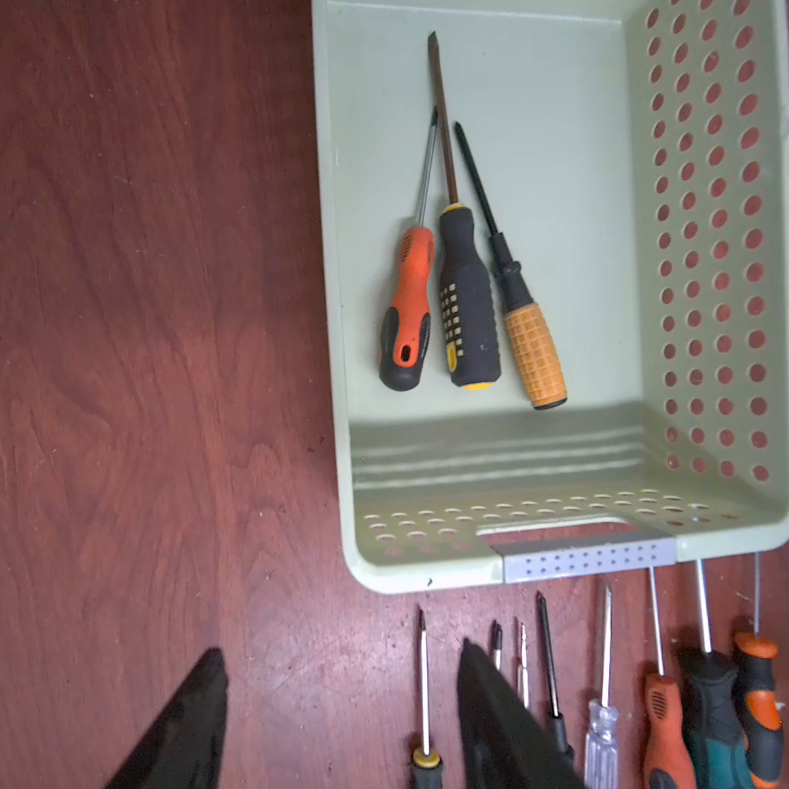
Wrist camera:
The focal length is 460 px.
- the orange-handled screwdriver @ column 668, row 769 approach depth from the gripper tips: 8.4 centimetres.
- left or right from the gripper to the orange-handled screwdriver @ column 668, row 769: Right.
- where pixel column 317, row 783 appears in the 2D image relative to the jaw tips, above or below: Below.
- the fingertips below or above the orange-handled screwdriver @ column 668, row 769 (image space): Above.
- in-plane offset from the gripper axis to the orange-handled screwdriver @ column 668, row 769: 18.8 centimetres right; 21.7 centimetres down.
